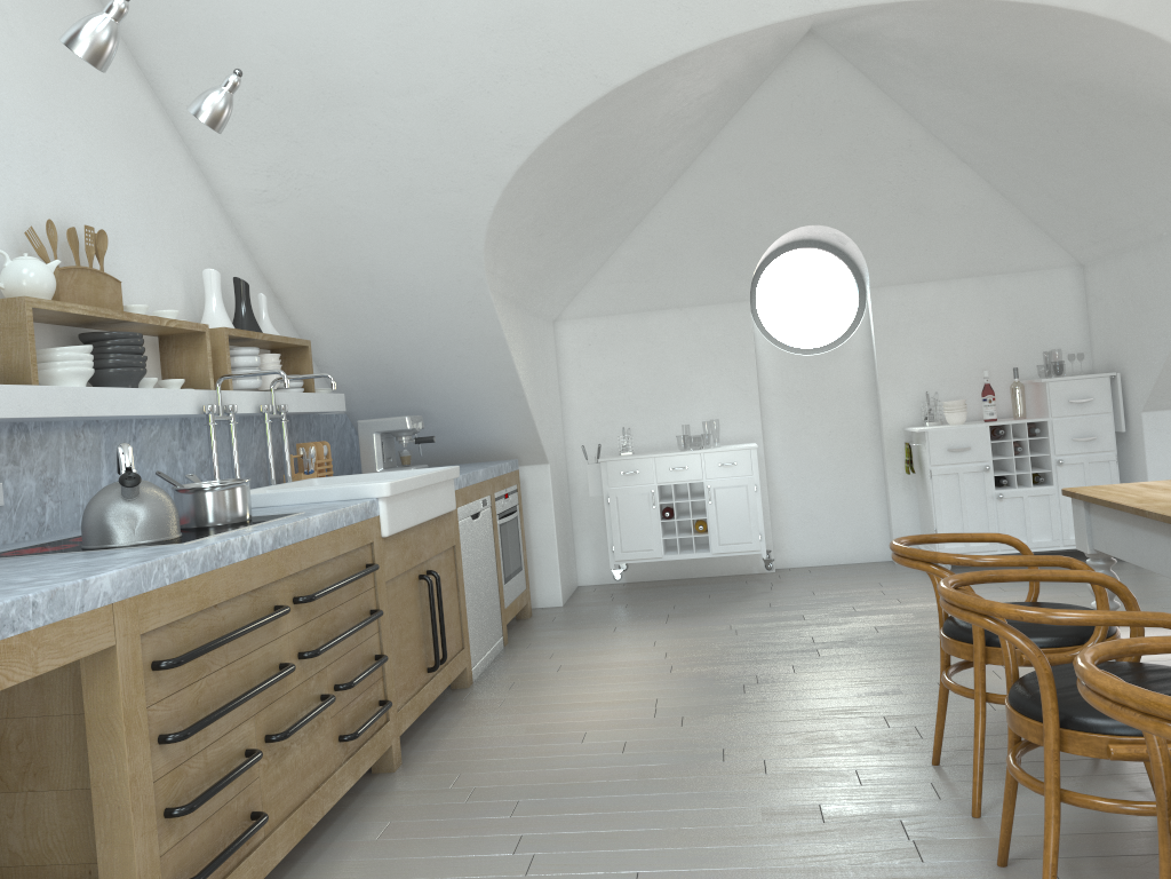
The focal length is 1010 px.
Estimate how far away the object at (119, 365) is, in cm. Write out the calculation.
Edge pixels: (93, 364), (146, 364)
Physical span ~ 18.5 cm
Apparent span = 146 - 93 = 53 px
Depth = focal length * physical span / apparent span = 1010 * 18.5 / 53 = 352.5 cm
